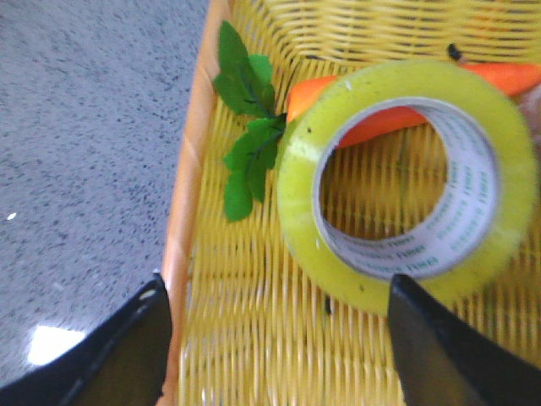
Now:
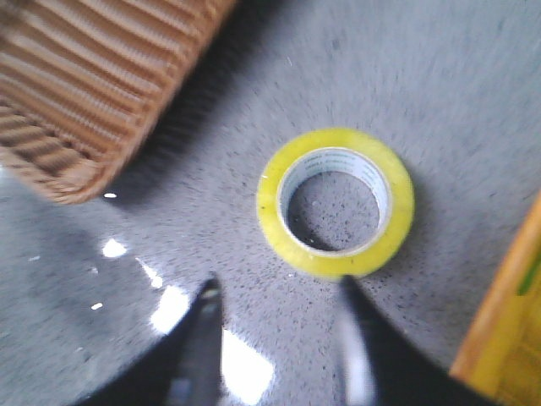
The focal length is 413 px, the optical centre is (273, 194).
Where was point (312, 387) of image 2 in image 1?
out of view
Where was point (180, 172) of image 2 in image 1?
out of view
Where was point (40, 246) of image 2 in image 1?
out of view
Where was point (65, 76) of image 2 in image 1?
out of view
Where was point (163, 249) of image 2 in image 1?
out of view
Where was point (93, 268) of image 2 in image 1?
out of view
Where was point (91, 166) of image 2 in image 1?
out of view
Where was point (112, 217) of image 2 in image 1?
out of view
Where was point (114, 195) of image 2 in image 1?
out of view
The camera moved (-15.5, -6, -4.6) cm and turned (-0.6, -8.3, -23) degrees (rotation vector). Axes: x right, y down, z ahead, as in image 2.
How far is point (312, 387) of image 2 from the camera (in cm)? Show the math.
Same point in image 1: out of view, so can't triangulate
Depth ≈ 31.3 cm
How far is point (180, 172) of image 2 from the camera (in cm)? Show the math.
Same point in image 1: out of view, so can't triangulate
Depth ≈ 36.8 cm
